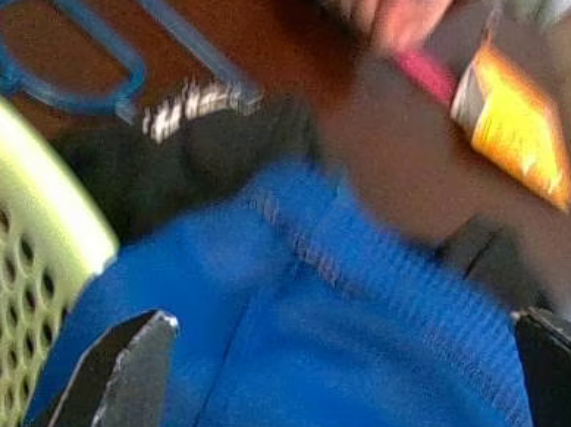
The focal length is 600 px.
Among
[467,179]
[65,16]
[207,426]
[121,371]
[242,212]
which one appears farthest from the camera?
[467,179]

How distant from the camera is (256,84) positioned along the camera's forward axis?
388mm

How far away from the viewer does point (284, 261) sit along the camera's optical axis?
20.3 centimetres

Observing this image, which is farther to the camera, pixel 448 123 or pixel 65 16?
pixel 448 123

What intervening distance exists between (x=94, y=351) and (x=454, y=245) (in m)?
0.188

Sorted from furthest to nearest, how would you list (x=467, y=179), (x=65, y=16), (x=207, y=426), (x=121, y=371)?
1. (x=467, y=179)
2. (x=65, y=16)
3. (x=207, y=426)
4. (x=121, y=371)

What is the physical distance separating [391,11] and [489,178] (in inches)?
7.07

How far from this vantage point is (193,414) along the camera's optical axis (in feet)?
0.509

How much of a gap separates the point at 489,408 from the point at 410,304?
0.042 m

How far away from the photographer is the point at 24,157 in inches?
6.85

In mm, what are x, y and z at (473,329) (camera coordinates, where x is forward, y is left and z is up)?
(200, -64, -40)

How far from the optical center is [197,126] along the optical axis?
0.787ft

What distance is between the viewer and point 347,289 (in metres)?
0.200

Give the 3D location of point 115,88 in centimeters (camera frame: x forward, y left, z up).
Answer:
(32.1, 8.9, 6.5)

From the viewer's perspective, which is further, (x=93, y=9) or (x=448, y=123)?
(x=448, y=123)

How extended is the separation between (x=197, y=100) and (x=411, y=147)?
0.243 metres

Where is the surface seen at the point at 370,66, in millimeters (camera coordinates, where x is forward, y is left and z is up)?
(473, -66, 113)

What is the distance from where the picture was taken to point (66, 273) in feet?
0.561

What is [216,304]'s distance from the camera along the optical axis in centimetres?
18.2

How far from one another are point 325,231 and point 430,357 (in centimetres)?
5.6

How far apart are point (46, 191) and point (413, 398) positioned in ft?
0.413

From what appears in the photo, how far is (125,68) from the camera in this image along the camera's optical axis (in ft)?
1.089

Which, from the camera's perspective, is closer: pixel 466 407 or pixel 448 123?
pixel 466 407
